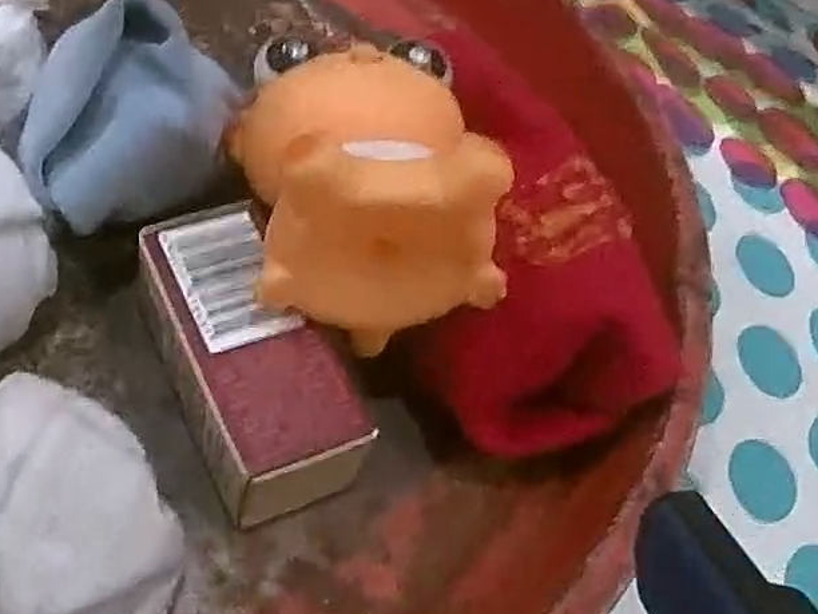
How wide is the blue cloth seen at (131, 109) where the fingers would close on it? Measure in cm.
4.6 centimetres
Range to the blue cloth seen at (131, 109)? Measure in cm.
16.6 centimetres
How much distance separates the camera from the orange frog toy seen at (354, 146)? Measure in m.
0.153 metres
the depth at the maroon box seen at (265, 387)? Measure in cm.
15.7 centimetres
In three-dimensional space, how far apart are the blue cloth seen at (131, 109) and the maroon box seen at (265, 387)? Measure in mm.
63 millimetres
